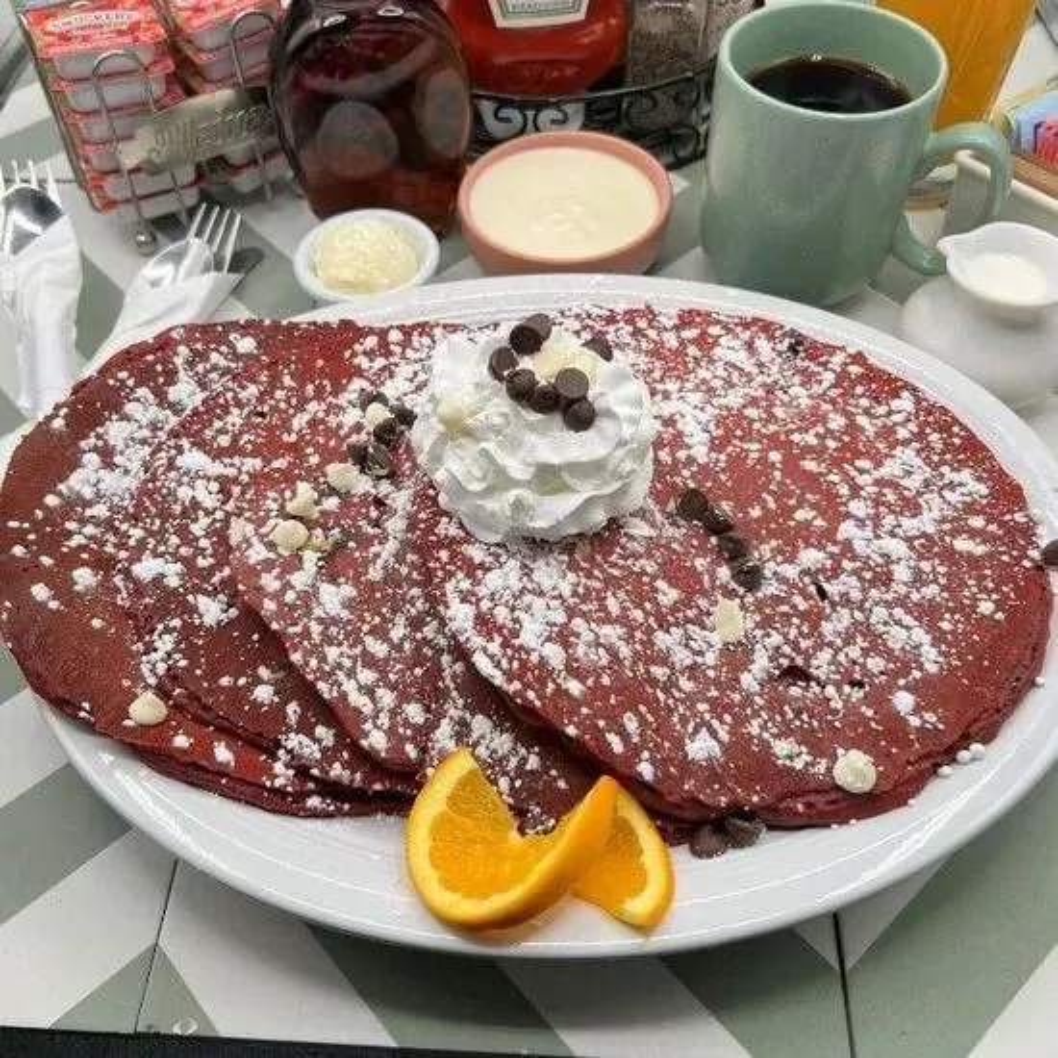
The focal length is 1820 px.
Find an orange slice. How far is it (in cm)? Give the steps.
Position in the image: (495, 851)
Endpoints: (406, 849), (604, 847)
Span in pixels = sqrt((604 - 406)**2 + (849 - 847)**2) = 198 px
Real span ~ 6.4 cm
Depth = focal length * real span / span in pixels = 1820 * 6.4 / 198 = 58.8 cm
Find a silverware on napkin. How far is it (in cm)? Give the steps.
Position in the image: (183, 279)
Endpoints: (97, 356), (241, 222)
Span in pixels = sqrt((241 - 97)**2 + (356 - 222)**2) = 197 px
Real span ~ 8.6 cm
Depth = focal length * real span / span in pixels = 1820 * 8.6 / 197 = 79.5 cm
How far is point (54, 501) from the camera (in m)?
0.662
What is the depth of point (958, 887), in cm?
63.4
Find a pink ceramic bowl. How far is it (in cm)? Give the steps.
Position in the image: (595, 262)
Endpoints: (460, 220), (670, 202)
Span in pixels = sqrt((670 - 460)**2 + (220 - 202)**2) = 211 px
Real span ~ 9.1 cm
Depth = focal length * real span / span in pixels = 1820 * 9.1 / 211 = 78.5 cm
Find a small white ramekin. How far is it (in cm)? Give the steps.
Position in the image: (387, 216)
Endpoints: (295, 270), (435, 239)
Span in pixels = sqrt((435 - 295)**2 + (270 - 239)**2) = 143 px
Real span ~ 6.3 cm
Depth = focal length * real span / span in pixels = 1820 * 6.3 / 143 = 80.2 cm
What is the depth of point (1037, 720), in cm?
62.2
